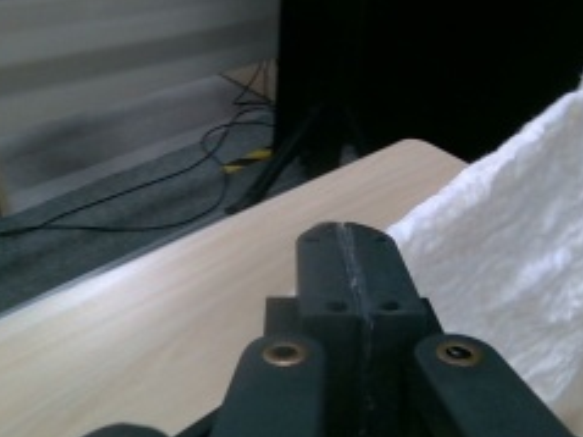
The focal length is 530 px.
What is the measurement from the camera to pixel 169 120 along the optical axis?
200.6cm

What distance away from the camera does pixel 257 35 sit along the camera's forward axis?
1864 millimetres

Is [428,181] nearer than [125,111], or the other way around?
[428,181]

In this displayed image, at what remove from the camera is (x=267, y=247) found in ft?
1.66

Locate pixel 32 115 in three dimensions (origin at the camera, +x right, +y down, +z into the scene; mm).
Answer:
(-699, -276, 1434)

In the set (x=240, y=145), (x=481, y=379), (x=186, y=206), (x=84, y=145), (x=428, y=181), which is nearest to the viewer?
(x=481, y=379)

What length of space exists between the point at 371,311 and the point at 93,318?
0.38 m

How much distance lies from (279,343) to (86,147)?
6.182 ft

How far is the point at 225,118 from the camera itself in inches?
81.52

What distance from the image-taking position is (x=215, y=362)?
0.40 meters

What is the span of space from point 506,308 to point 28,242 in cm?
148.3

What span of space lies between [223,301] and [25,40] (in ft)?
3.88

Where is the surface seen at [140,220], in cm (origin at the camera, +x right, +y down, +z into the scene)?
(-44.9, 0.8, 157.1)

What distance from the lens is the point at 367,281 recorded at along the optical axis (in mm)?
88

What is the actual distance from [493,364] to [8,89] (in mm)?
1529

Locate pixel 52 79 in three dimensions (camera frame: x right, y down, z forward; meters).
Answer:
(-0.640, -0.372, 1.423)

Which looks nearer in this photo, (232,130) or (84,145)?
(84,145)

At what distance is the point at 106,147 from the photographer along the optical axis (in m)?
1.82

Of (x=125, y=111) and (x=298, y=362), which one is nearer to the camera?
(x=298, y=362)

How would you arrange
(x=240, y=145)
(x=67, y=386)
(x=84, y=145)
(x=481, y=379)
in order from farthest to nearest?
(x=240, y=145)
(x=84, y=145)
(x=67, y=386)
(x=481, y=379)

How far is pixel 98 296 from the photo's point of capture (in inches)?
17.12

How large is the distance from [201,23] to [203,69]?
6.09 inches

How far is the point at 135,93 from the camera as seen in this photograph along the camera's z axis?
64.18 inches
